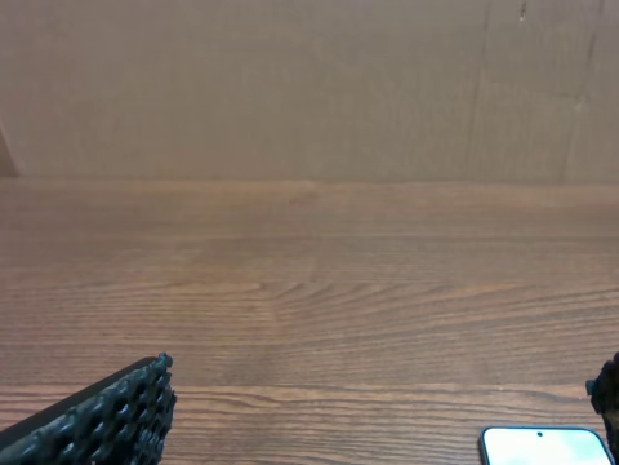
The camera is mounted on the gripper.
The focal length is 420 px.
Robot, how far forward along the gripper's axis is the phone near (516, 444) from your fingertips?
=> 102 millimeters ahead.
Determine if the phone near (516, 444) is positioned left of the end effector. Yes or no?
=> No.
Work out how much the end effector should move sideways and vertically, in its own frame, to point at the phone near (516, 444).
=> Shift 89 millimeters to the right and 157 millimeters down.
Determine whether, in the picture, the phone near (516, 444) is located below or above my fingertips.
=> In the picture, the phone near (516, 444) is below the fingertips.
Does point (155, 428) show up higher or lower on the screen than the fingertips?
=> Point (155, 428) is lower in the picture.
